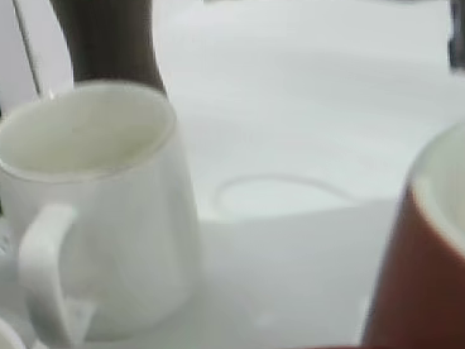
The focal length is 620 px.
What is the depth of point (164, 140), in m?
0.254
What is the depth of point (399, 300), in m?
0.076
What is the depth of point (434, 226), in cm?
7.0
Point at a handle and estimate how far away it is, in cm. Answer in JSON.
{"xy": [61, 320], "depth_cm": 23.5}
